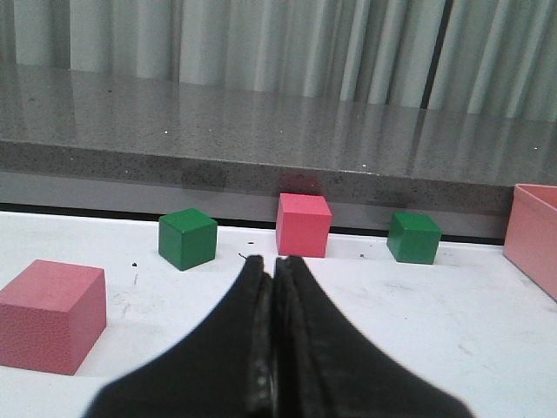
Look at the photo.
Measured from the camera, the red cube at 304,223 is fifty-two centimetres away.
Pixel 372,360 sits seven centimetres from the camera.
From the viewpoint of this photo, pixel 541,263 is fifty-two centimetres away.
The distance between the camera and pixel 324,86 comes out to one hundred eighteen centimetres.
Looking through the camera, pixel 342,282 is about forty-nine centimetres away.
The estimated depth of pixel 402,372 from the camera is seven centimetres.
The range from the camera to pixel 162,238 is forty-nine centimetres.
